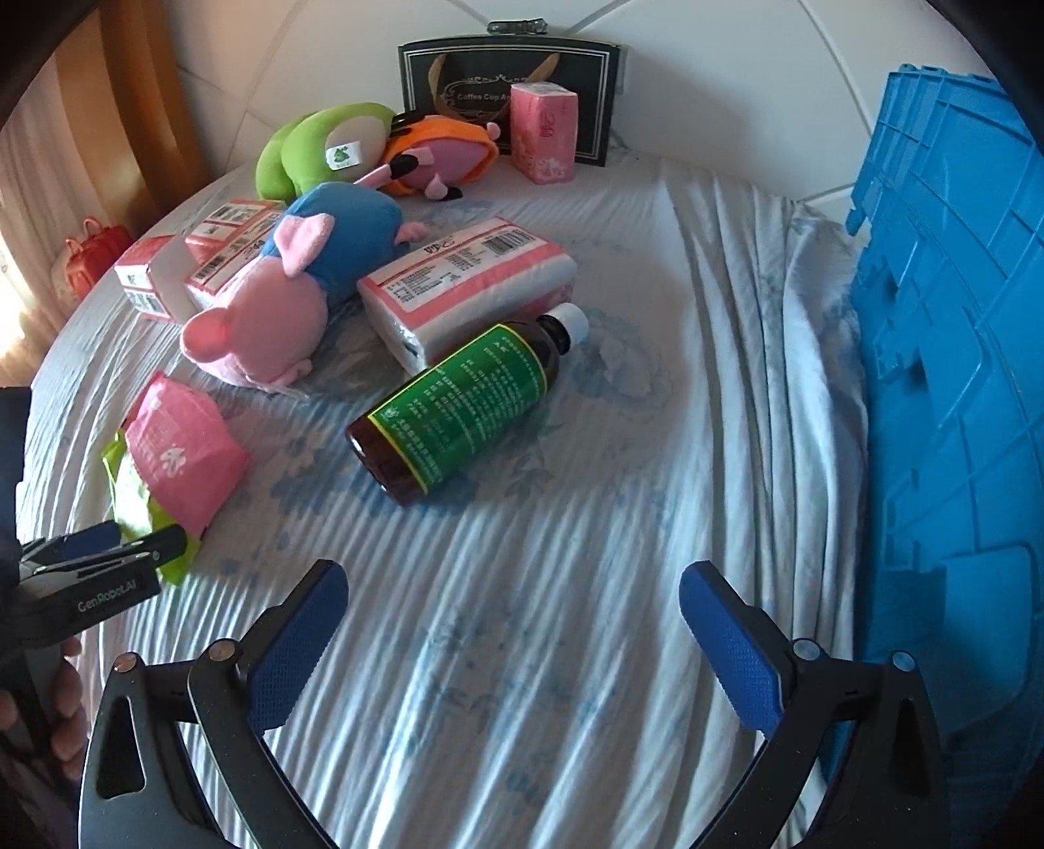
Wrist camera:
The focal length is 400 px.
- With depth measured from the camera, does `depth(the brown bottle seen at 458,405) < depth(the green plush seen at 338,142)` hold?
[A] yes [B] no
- A
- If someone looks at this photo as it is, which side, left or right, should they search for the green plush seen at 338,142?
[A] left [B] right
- A
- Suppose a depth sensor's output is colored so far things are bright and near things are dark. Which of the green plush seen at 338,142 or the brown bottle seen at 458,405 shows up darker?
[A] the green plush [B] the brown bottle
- B
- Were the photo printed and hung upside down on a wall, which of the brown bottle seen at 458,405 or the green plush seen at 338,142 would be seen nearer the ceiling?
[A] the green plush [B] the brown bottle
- B
